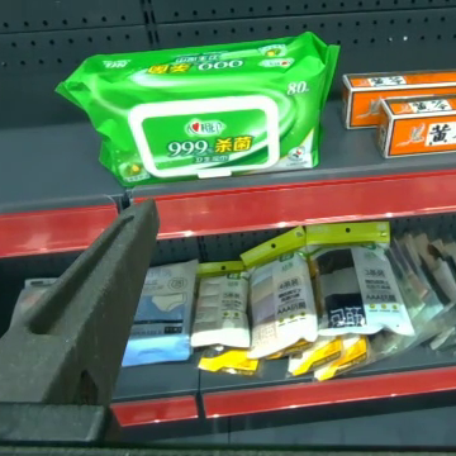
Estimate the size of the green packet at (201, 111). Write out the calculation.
Physical size ≈ 18.8 cm
Endpoints: (92, 123), (325, 98)
Size in pixels = √((325 - 92)² + (123 - 98)²) = 234 px
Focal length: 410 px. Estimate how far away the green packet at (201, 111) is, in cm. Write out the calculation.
Distance from the camera = focal length · physical size / size in pixels = 410 · 18.8 / 234 = 32.9 cm
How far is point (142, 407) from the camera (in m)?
0.676
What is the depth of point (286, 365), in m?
0.716
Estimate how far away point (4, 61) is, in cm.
55.6
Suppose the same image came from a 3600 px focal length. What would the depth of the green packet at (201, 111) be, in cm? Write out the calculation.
Distance from the camera = focal length · physical size / size in pixels = 3600 · 18.8 / 234 = 289.2 cm
